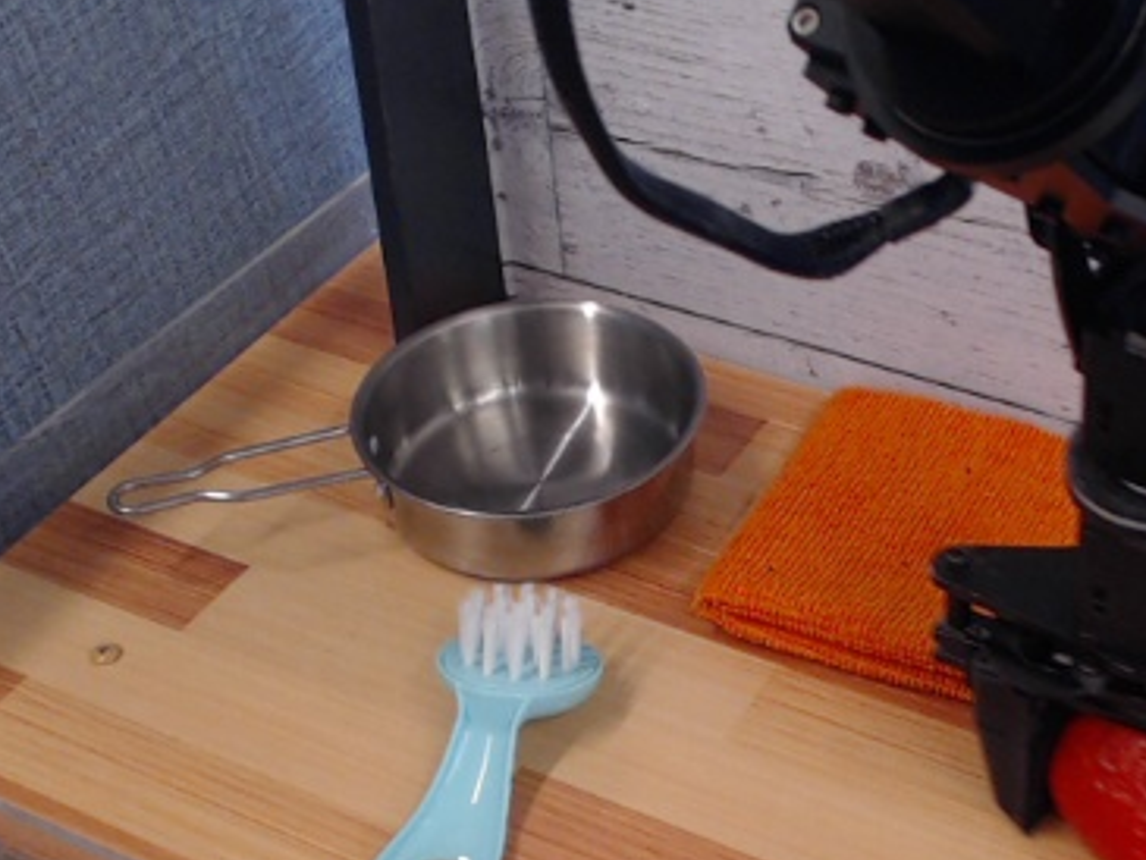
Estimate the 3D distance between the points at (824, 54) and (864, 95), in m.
0.008
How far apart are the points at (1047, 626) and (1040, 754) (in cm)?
4.4
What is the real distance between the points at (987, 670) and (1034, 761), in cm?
2.9
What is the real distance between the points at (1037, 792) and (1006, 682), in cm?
4.0
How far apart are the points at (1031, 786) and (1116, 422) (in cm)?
10.9
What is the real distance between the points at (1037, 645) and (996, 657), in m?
0.010
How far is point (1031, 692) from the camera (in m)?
0.418
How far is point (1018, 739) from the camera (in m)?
0.428
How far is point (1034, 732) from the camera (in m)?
0.430
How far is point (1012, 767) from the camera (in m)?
0.436
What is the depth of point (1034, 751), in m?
0.434
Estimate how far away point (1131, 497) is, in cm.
36.4
